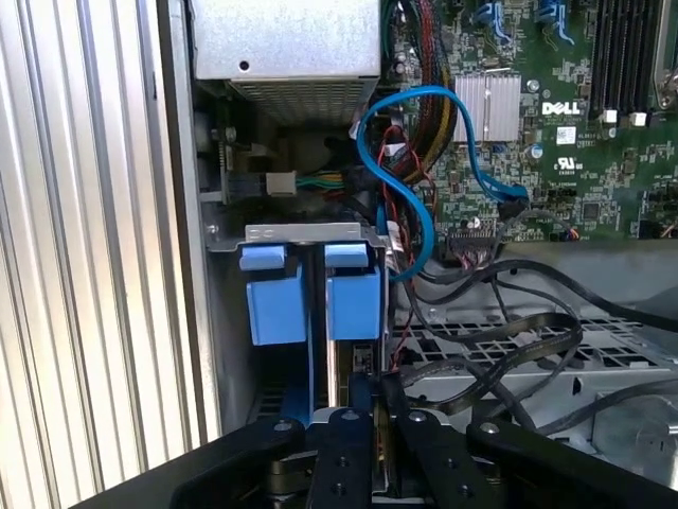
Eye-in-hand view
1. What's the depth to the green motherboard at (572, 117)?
0.290 m.
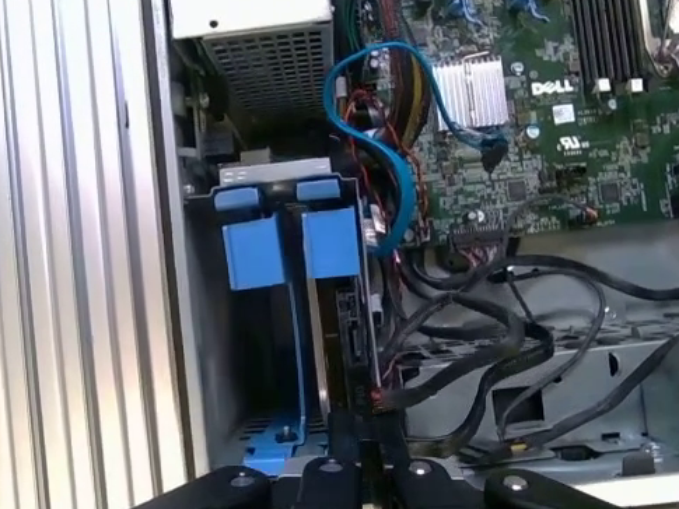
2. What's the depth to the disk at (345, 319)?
0.222 m.
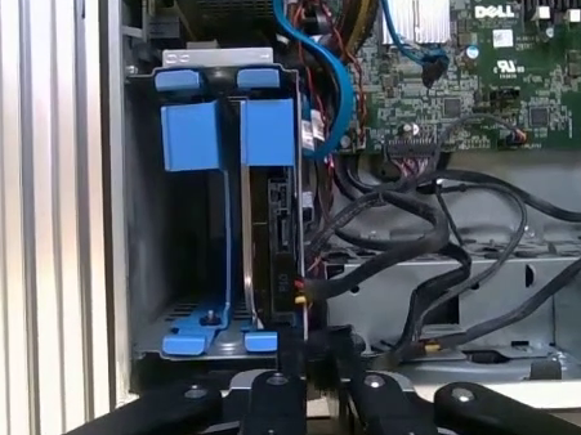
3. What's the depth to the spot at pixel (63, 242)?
0.353 m.
